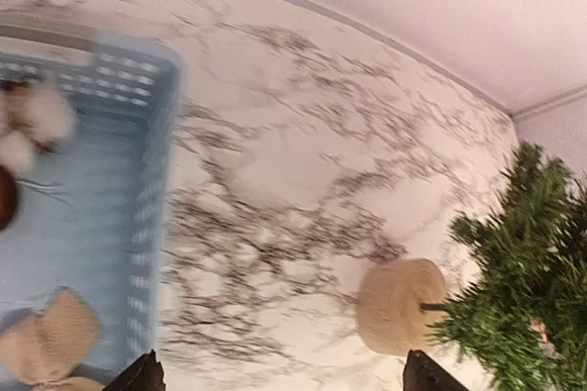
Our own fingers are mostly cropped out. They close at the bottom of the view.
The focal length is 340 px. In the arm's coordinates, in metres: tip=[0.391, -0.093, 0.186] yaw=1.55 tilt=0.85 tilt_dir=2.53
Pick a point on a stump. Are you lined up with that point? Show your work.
Stump: pixel (392, 321)
Where the gripper would land if it went straight down: (158, 314)
Gap right in the picture ≈ 0.207 m
Gap up in the picture ≈ -0.018 m
Picture right, in the arm's axes = (cos(yaw), sin(yaw)) = (cos(1.55), sin(1.55)) = (0.021, 1.000)
Picture up, in the arm's axes = (-sin(yaw), cos(yaw)) = (-1.000, 0.021)
Move = gap right * picture right + gap up * picture up = 0.207 * (0.021, 1.000) + (-0.018) * (-1.000, 0.021) = (0.022, 0.207) m
New position = tip + move = (0.391, -0.093) + (0.022, 0.207) = (0.413, 0.114) m
Distance to move = sqrt(0.022^2 + 0.207^2) = 0.208 m
Lined up (within 0.02 m)? 0.208 >= 0.02, so no
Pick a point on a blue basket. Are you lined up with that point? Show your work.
Blue basket: pixel (85, 232)
Where the gripper would land if it went straight down: (158, 314)
Gap right in the picture ≈ -0.059 m
Gap up in the picture ≈ 0.060 m
Picture right, in the arm's axes = (cos(yaw), sin(yaw)) = (cos(1.55), sin(1.55)) = (0.021, 1.000)
Picture up, in the arm's axes = (-sin(yaw), cos(yaw)) = (-1.000, 0.021)
Move = gap right * picture right + gap up * picture up = -0.059 * (0.021, 1.000) + 0.060 * (-1.000, 0.021) = (-0.061, -0.058) m
New position = tip + move = (0.391, -0.093) + (-0.061, -0.058) = (0.330, -0.151) m
Distance to move = sqrt((-0.061)^2 + (-0.058)^2) = 0.084 m
Lined up (within 0.02 m)? 0.084 >= 0.02, so no
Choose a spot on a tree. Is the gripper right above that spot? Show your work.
Tree: pixel (525, 320)
Where the gripper would land if it went straight down: (158, 314)
Gap right in the picture ≈ 0.232 m
Gap up in the picture ≈ -0.019 m
Picture right, in the arm's axes = (cos(yaw), sin(yaw)) = (cos(1.55), sin(1.55)) = (0.021, 1.000)
Picture up, in the arm's axes = (-sin(yaw), cos(yaw)) = (-1.000, 0.021)
Move = gap right * picture right + gap up * picture up = 0.232 * (0.021, 1.000) + (-0.019) * (-1.000, 0.021) = (0.024, 0.232) m
New position = tip + move = (0.391, -0.093) + (0.024, 0.232) = (0.415, 0.139) m
Distance to move = sqrt(0.024^2 + 0.232^2) = 0.233 m
Lined up (within 0.02 m)? 0.233 >= 0.02, so no
